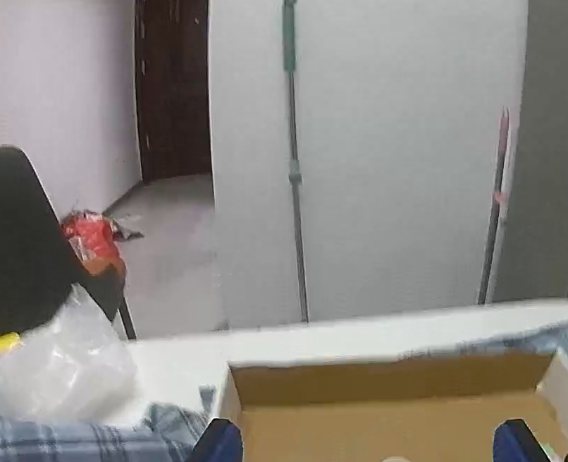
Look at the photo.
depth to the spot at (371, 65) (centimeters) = 118.7
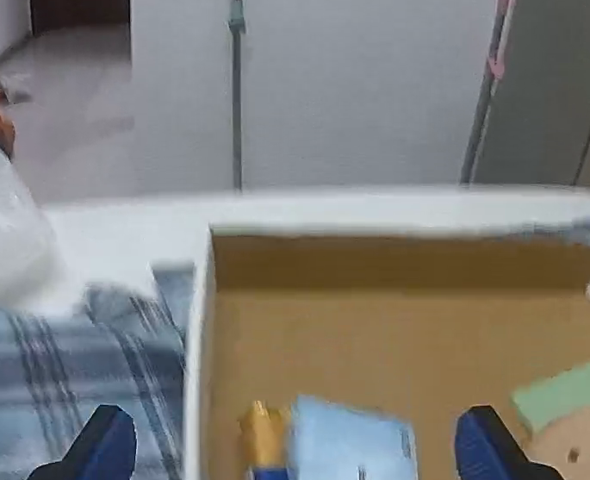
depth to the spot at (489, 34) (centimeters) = 124.2
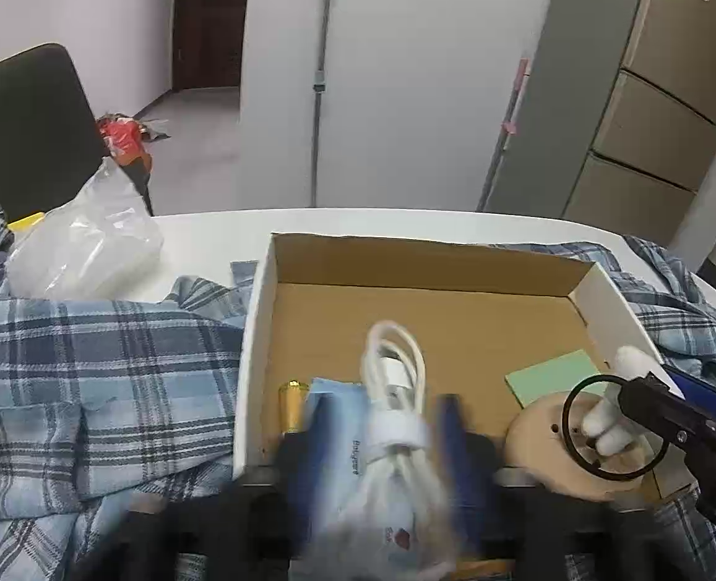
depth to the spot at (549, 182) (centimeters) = 101.5
